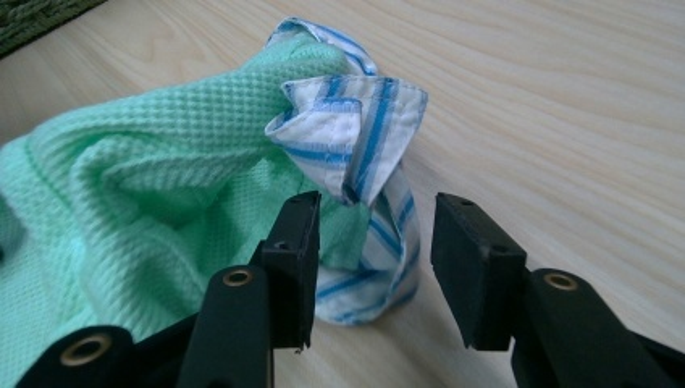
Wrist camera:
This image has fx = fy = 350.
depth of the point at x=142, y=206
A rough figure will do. 4 inches
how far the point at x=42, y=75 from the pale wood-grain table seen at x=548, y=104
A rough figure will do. 12 inches
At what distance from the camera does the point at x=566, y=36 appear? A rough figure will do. 7 inches
